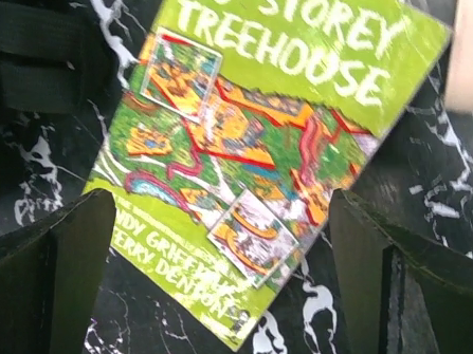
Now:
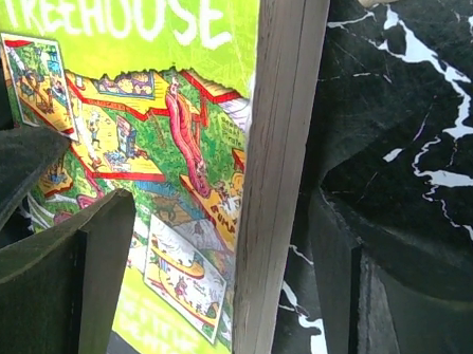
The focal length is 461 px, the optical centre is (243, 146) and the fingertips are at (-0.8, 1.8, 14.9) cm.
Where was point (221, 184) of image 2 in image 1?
[328, 180]
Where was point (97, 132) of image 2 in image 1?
[224, 122]
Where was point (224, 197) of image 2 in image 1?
[327, 188]
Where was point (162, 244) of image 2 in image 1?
[243, 211]
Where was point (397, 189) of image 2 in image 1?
[410, 209]
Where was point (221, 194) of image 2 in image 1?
[325, 186]
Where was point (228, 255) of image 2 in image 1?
[312, 225]
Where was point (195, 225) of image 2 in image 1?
[285, 202]
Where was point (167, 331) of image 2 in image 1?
[209, 276]
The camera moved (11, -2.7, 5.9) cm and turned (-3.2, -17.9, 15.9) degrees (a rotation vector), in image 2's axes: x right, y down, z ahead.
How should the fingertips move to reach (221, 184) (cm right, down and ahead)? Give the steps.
Match in image 1: (328, 180)
Lens distortion: small
With the camera's turn undone = (328, 180) rotated by (3.2, 17.9, -15.9) degrees = (493, 108)
Disparity in x = 493 - 221 = 272 px
Pixels from centre = 493 - 243 = 250 px
Depth = (focal length * move right - pixels from centre * move ahead) / disparity = (461 * 11 - 250 * 5.9) / 272 = (5071 - 1475) / 272 = 3596 / 272 = 13.2 cm
Right of the camera = (x - centre x) * depth / focal length = (221 - 243) * 13.2 / 461 = -0.6 cm
Down from the camera = (y - centre y) * depth / focal length = (184 - 146) * 13.2 / 461 = 1.1 cm
From the fingertips = (right, down, depth) - fingertips = (-0.6, 1.1, 13.2) - (-0.8, 1.8, 14.9) = (0.2, -0.7, -1.7) cm
Between the fingers? maybe
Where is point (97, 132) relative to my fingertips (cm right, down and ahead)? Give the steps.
Match in image 1: (224, 122)
Lens distortion: small
With the camera's turn undone = (224, 122) rotated by (3.2, 17.9, -15.9) degrees = (360, 81)
Disparity in x = 360 - 97 = 263 px
Pixels from centre = 360 - 243 = 117 px
Depth = (focal length * move right - pixels from centre * move ahead) / disparity = (461 * 11 - 117 * 5.9) / 263 = (5071 - 690.3) / 263 = 4380.7 / 263 = 16.7 cm
Right of the camera = (x - centre x) * depth / focal length = (97 - 243) * 16.7 / 461 = -5.3 cm
Down from the camera = (y - centre y) * depth / focal length = (132 - 146) * 16.7 / 461 = -0.5 cm
From the fingertips = (right, down, depth) - fingertips = (-5.3, -0.5, 16.7) - (-0.8, 1.8, 14.9) = (-4.5, -2.3, 1.8) cm
Between the fingers? no
